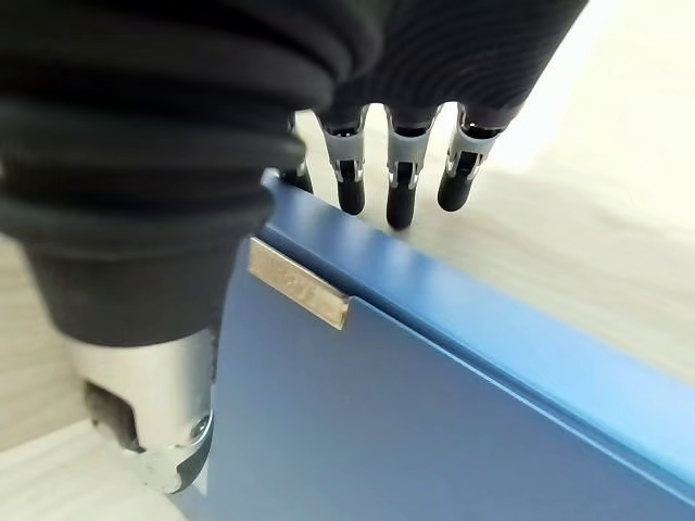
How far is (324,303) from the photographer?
4.28 inches

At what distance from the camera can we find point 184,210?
5.0cm

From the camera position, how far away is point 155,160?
44 mm

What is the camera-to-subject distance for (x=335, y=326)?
110mm

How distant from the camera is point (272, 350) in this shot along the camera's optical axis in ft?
0.415

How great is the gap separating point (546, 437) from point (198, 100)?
10.9 centimetres

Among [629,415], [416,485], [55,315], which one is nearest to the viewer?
[55,315]

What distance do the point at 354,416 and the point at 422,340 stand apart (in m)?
0.043

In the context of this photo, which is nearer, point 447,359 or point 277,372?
point 447,359

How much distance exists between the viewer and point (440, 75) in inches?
3.13

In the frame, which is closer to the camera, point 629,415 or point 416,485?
point 629,415

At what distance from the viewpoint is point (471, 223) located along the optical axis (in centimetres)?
15.9

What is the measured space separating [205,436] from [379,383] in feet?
0.176

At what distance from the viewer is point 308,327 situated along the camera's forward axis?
115 millimetres

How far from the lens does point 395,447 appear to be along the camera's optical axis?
12.0cm

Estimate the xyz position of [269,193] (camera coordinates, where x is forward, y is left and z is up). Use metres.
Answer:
(0.066, 0.012, 0.016)

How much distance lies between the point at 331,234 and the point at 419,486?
9.8cm

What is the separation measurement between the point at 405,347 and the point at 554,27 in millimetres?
81

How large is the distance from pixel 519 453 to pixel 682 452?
36 mm

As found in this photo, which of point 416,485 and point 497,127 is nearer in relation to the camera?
point 497,127

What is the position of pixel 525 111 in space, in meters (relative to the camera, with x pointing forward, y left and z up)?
(0.172, -0.098, 0.084)

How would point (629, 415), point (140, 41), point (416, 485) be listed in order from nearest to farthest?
1. point (140, 41)
2. point (629, 415)
3. point (416, 485)

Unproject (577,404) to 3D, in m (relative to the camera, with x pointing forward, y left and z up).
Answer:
(0.086, -0.062, -0.032)
